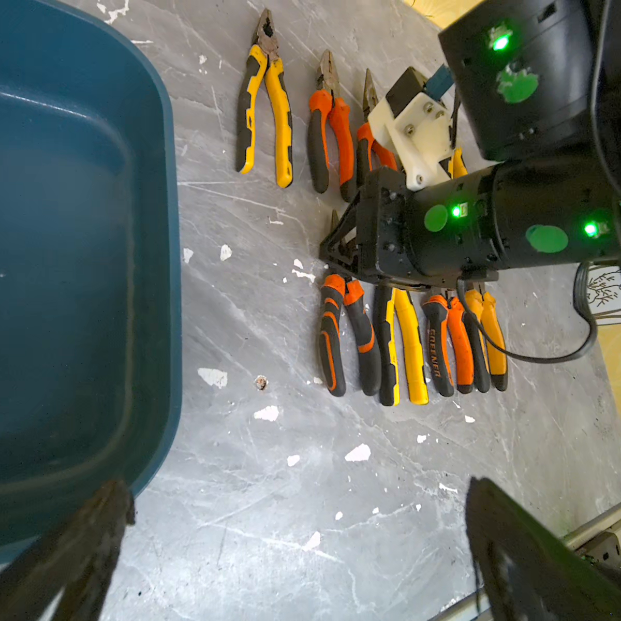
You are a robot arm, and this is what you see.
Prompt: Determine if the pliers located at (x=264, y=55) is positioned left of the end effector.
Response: yes

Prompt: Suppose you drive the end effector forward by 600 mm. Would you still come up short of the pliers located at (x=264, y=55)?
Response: no

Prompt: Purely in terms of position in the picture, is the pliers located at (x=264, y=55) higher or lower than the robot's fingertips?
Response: higher

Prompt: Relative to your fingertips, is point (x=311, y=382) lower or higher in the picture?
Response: higher

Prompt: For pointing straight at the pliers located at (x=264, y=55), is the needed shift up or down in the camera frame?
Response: up

